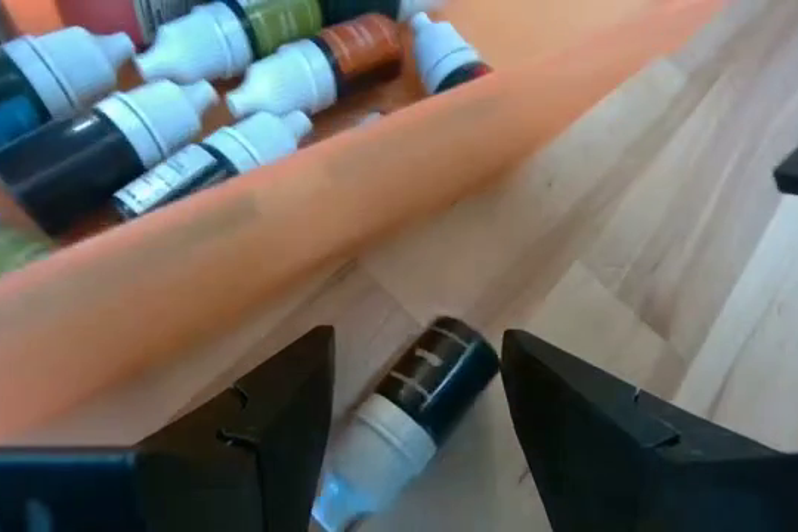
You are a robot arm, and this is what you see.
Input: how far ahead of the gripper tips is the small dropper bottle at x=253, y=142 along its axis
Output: To be level with the small dropper bottle at x=253, y=142, the gripper must still advance 10 mm.
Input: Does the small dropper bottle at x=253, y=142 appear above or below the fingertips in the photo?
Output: In the photo, the small dropper bottle at x=253, y=142 is above the fingertips.
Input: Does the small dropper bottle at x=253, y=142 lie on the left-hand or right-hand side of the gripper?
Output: With respect to the fingers, the small dropper bottle at x=253, y=142 is located on the left.
